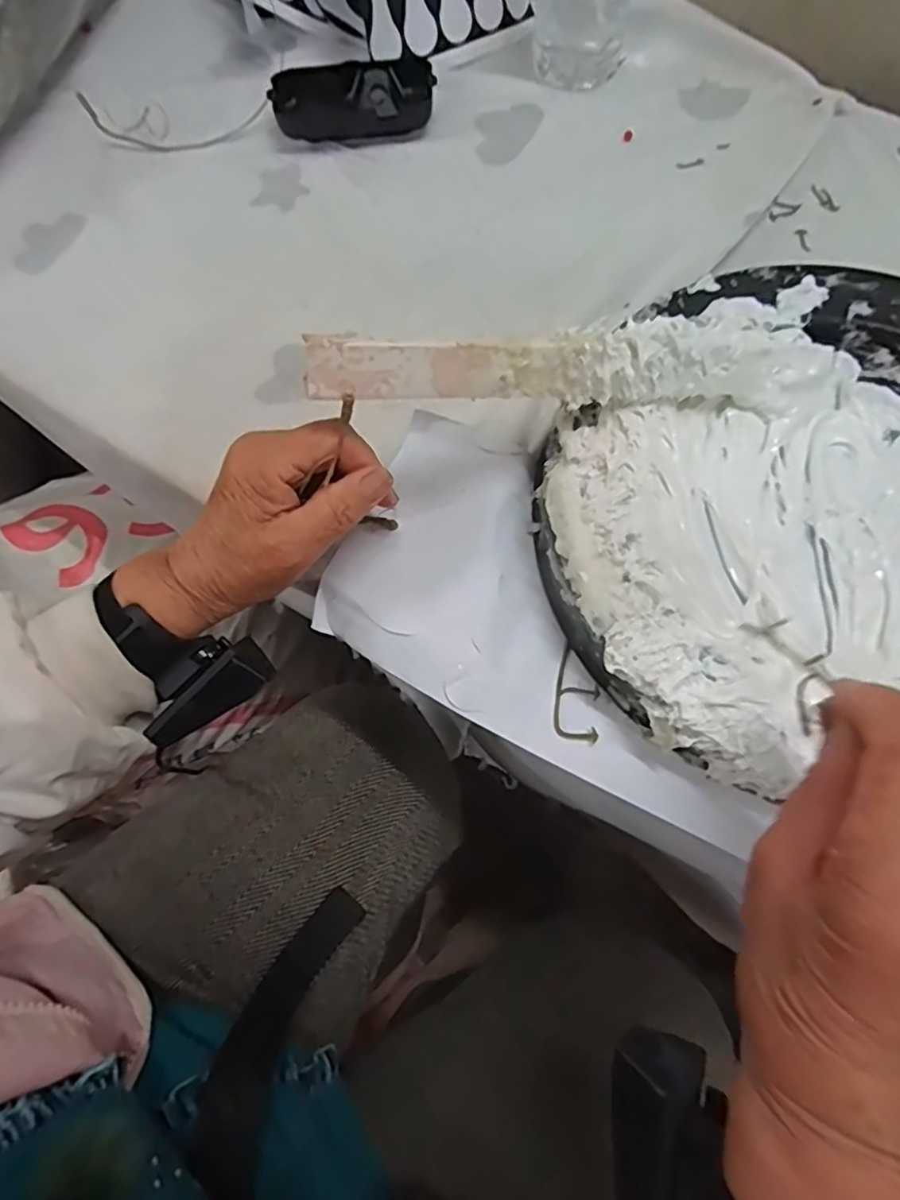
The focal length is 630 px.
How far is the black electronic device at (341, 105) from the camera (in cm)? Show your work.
Edge pixels: (267, 98), (436, 84)
Physical size ~ 12.1 cm
Size in pixels = sqrt((436 - 267)**2 + (98 - 84)**2) = 170 px
Distance = focal length * physical size / size in pixels = 630 * 12.1 / 170 = 44.8 cm
